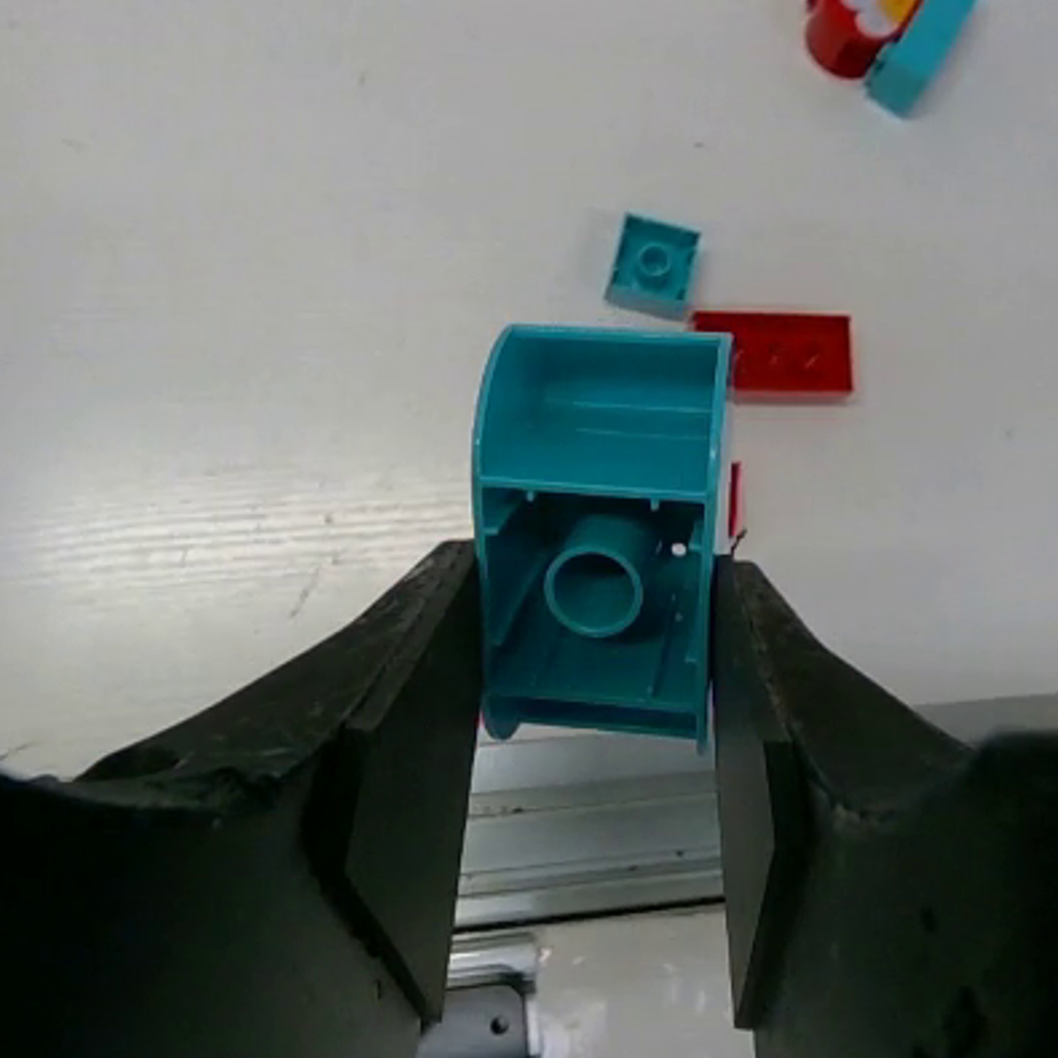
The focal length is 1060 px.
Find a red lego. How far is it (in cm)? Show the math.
Location: (791, 354)
Endpoints: (772, 314), (772, 392)
Apparent size = 392 - 314 = 78 px
Actual size ≈ 3.1 cm
Distance from the camera = focal length · actual size / apparent size = 1060 · 3.1 / 78 = 42.1 cm
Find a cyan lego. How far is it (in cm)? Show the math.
Location: (601, 421)
Endpoints: (584, 726), (606, 330)
Apparent size = √((606 - 584)² + (726 - 330)²) = 397 px
Actual size ≈ 5.5 cm
Distance from the camera = focal length · actual size / apparent size = 1060 · 5.5 / 397 = 14.7 cm
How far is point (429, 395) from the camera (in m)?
0.416
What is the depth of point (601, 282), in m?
0.429
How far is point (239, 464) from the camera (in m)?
0.404
